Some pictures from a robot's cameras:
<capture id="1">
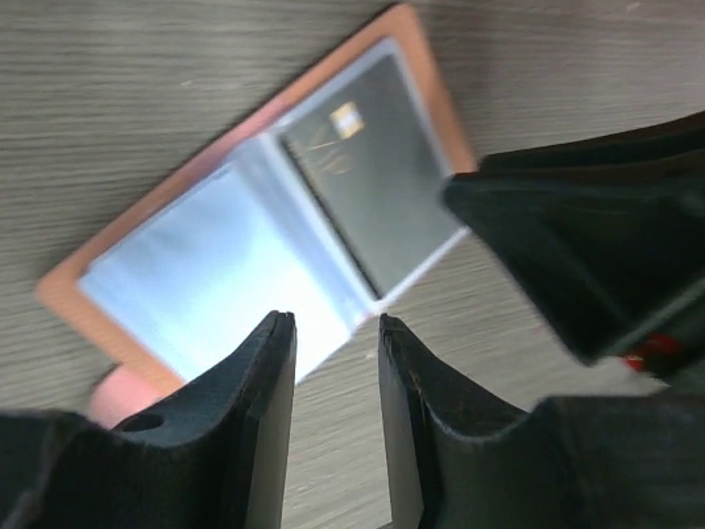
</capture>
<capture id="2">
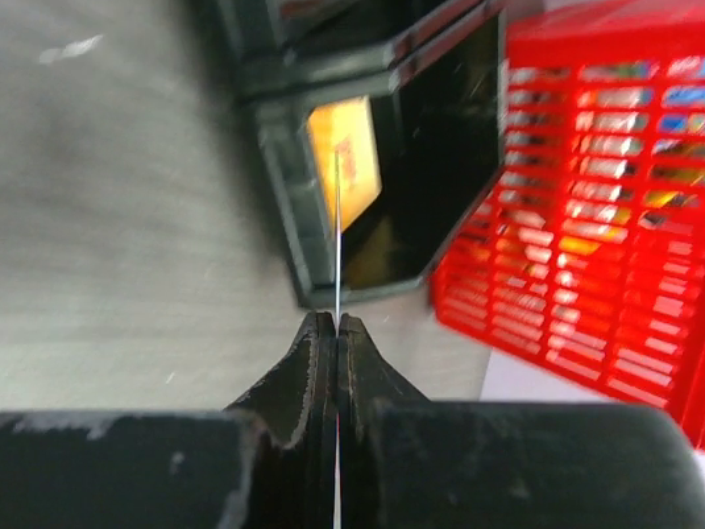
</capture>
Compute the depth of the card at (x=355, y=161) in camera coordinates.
29.6 centimeters.
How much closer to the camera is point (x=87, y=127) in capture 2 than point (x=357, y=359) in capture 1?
5.6 centimeters.
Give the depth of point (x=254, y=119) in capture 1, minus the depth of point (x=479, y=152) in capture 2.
-18.4 centimeters.
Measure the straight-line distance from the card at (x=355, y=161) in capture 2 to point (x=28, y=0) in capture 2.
17.2 centimeters.
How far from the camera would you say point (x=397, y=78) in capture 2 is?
21.4 centimeters.
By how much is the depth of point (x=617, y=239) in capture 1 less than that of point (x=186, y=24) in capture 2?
6.0 centimeters.
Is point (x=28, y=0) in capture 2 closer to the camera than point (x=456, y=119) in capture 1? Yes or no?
Yes.
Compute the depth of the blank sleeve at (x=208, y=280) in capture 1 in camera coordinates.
18.1 centimeters.
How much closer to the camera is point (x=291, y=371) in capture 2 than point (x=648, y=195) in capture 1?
3.7 centimeters.
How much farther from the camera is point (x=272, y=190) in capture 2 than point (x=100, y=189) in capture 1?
8.1 centimeters.
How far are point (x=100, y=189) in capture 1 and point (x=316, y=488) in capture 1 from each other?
18.4 centimeters.
